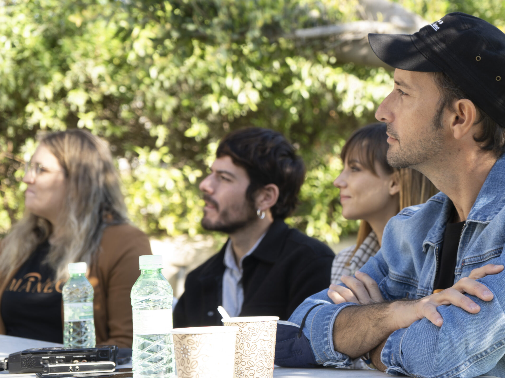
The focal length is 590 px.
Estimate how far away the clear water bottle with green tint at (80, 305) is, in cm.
240.0
